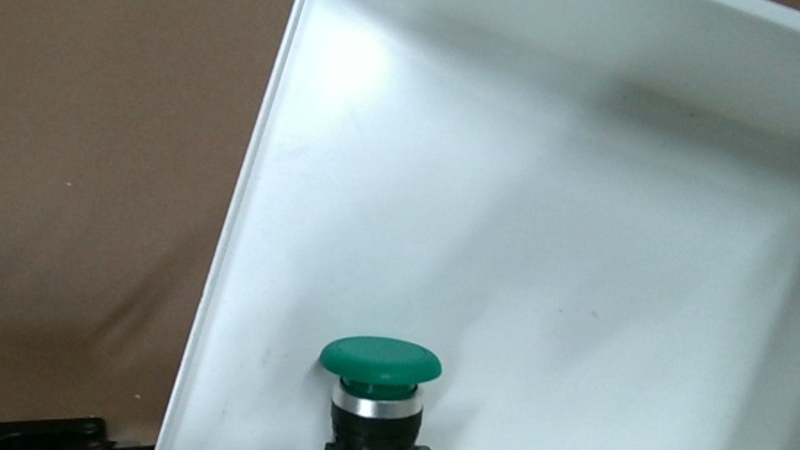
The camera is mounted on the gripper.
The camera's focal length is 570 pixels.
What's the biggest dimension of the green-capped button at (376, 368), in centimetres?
~4cm

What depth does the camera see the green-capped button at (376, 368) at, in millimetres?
~181mm

